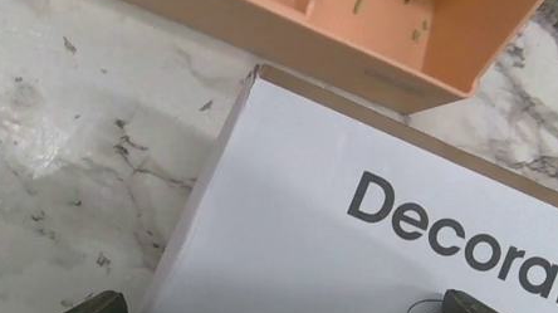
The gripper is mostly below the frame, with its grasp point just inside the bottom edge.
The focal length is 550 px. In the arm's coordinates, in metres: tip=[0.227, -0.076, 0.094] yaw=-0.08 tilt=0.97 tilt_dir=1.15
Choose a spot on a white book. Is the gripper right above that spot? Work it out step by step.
White book: at (350, 218)
Where the gripper would land: (282, 302)
Gap right in the picture ≈ 0.011 m
Gap up in the picture ≈ 0.023 m
Picture right, in the arm's axes = (cos(yaw), sin(yaw)) = (cos(-0.08), sin(-0.08)) = (0.997, -0.080)
Picture up, in the arm's axes = (-sin(yaw), cos(yaw)) = (0.080, 0.997)
Move = gap right * picture right + gap up * picture up = 0.011 * (0.997, -0.080) + 0.023 * (0.080, 0.997) = (0.013, 0.022) m
Target = tip + move = (0.227, -0.076) + (0.013, 0.022) = (0.240, -0.054) m
Distance to move = sqrt(0.013^2 + 0.022^2) = 0.026 m
Lined up (within 0.02 m)? 0.026 >= 0.02, so no
